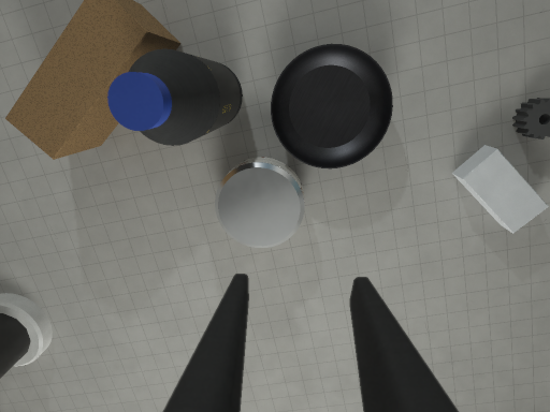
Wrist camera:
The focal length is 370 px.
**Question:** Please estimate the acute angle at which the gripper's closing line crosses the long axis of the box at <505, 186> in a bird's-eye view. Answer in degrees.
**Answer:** 43°

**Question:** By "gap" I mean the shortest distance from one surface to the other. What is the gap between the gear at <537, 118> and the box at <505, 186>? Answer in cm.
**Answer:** 3 centimeters

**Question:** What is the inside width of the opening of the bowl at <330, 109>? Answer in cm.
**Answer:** 10 centimeters

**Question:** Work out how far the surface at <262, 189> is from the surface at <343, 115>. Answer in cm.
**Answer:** 10 centimeters

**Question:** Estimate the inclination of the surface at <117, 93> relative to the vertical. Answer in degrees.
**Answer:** 90°

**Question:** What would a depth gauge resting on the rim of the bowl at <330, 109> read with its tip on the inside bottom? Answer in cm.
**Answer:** 2 centimeters

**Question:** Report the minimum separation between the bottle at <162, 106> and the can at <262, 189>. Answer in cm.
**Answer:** 4 centimeters

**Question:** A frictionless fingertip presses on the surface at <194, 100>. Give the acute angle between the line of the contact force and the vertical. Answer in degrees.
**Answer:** 62°

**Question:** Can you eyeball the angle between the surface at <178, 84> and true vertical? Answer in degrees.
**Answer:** 28°

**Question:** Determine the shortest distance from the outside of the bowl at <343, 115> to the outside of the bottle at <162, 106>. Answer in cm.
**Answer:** 3 centimeters

